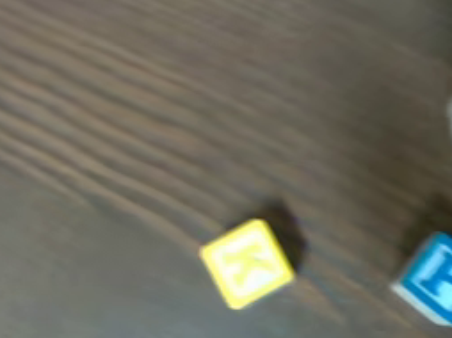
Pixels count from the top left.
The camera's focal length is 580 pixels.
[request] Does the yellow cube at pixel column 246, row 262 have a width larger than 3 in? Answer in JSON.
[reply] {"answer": false}
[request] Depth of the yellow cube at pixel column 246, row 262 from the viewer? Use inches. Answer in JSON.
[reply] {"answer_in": 9.9}
